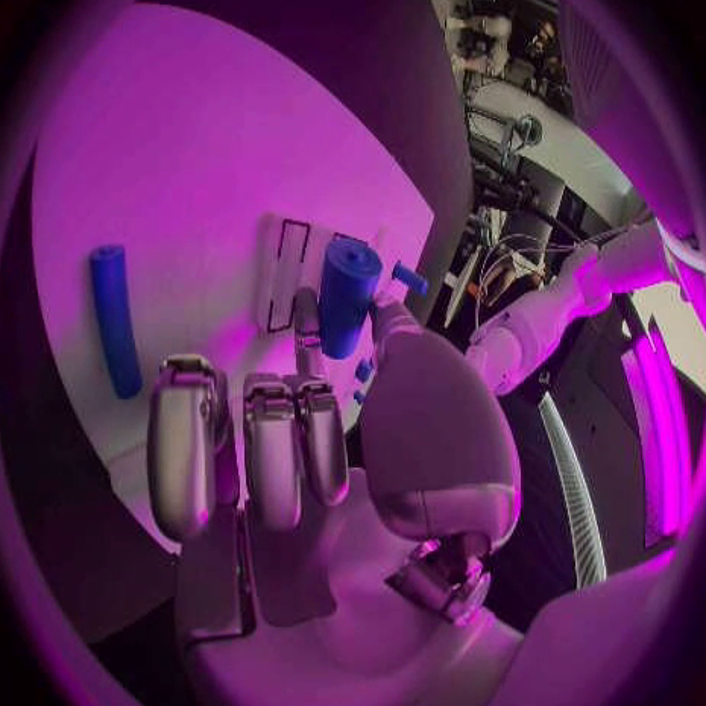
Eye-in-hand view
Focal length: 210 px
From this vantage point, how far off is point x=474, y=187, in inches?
That's 18 inches.
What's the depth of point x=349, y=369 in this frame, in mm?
277 millimeters or so.
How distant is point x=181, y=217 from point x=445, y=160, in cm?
Estimated: 33 centimeters.
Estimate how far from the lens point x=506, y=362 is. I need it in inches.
Point x=506, y=362 sits about 12 inches away.
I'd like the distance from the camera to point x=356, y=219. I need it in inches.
About 6 inches.
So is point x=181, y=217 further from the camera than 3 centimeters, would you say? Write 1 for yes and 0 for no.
1
